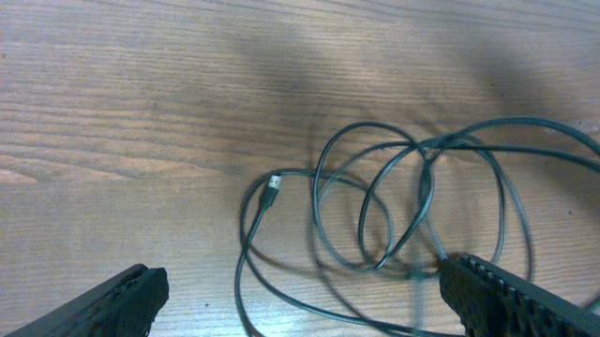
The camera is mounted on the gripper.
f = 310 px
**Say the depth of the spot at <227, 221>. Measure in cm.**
About 28.3cm

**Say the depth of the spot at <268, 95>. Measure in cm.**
About 32.3cm

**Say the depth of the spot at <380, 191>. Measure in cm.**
About 31.7cm

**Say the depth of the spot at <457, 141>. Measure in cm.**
About 34.8cm

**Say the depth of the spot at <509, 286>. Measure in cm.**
About 7.2cm

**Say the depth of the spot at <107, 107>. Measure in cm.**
About 29.1cm

